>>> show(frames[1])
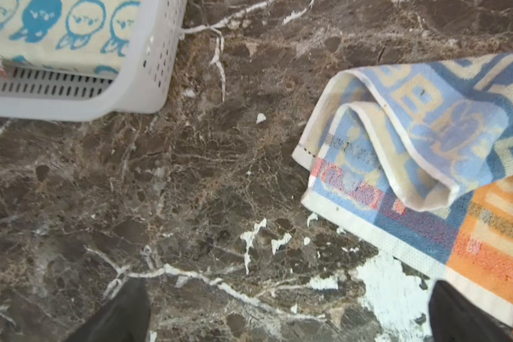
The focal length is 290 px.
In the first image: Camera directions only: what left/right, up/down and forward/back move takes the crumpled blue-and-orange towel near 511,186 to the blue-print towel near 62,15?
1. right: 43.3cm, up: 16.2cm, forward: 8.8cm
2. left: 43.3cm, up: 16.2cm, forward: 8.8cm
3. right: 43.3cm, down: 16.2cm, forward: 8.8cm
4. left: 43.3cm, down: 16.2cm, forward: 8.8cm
2
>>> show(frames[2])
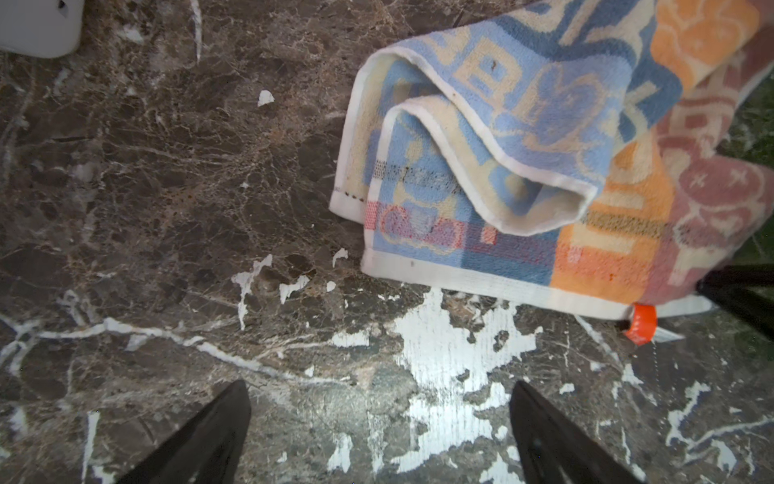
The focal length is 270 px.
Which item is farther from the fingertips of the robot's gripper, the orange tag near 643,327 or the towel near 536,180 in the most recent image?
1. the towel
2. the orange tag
2
